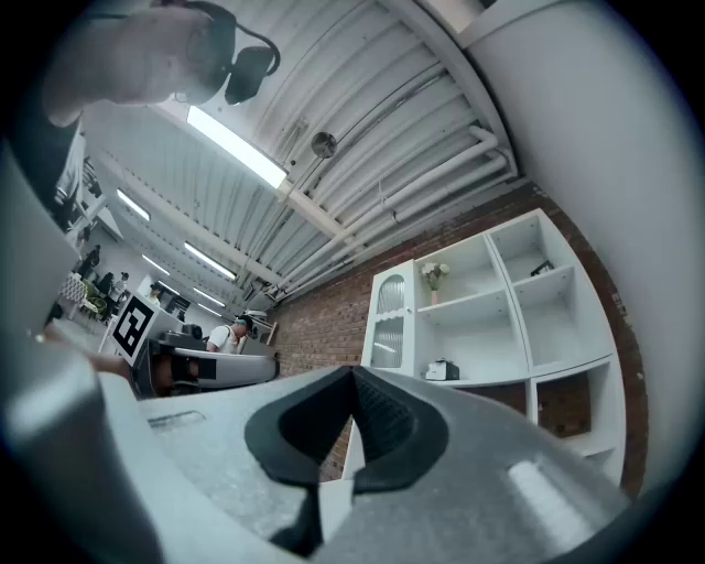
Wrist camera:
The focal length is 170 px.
### How far is the spot at pixel x=438, y=139 from me, looking through this camera?
1. 1.9 metres
2. 3.3 metres
3. 0.6 metres
4. 1.1 metres
4

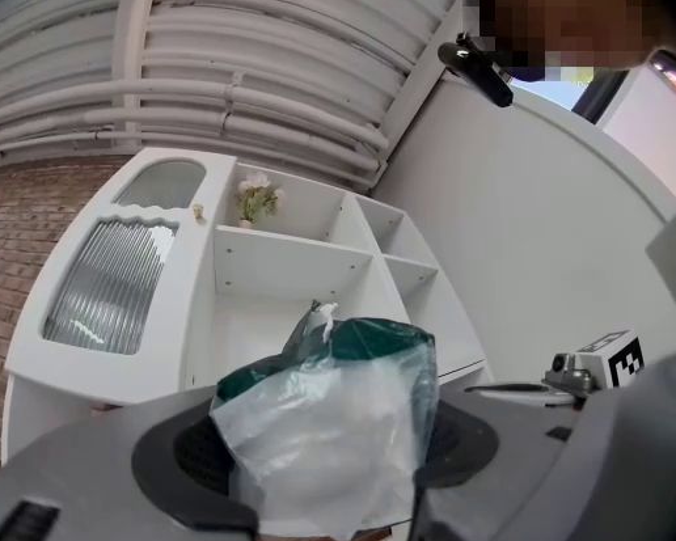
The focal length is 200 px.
### How far is the spot at pixel x=270, y=144 from me, looking through this camera?
1. 0.1 metres
2. 0.5 metres
3. 0.2 metres
4. 1.1 metres
4

